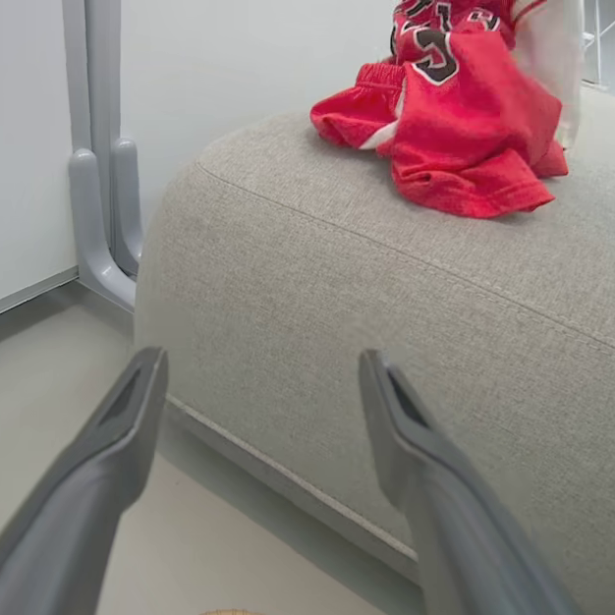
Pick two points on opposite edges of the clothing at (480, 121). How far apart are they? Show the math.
True span ≈ 15.0 cm
Endpoints: (391, 47), (547, 176)
Span in pixels = √((547 − 391)² + (176 − 47)²) = 202 px
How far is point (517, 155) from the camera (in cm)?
31.4
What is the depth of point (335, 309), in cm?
31.6
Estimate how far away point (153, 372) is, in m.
0.108
